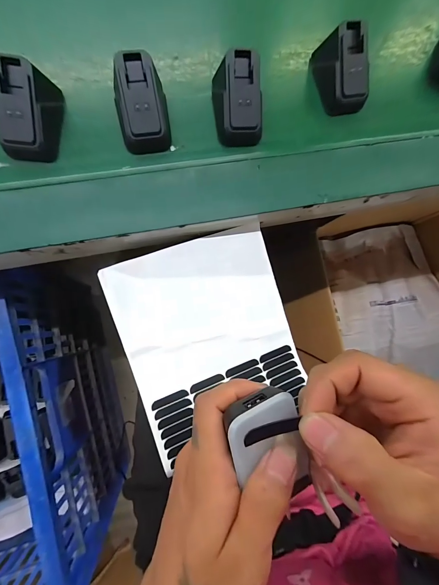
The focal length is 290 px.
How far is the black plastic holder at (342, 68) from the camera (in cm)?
27.7
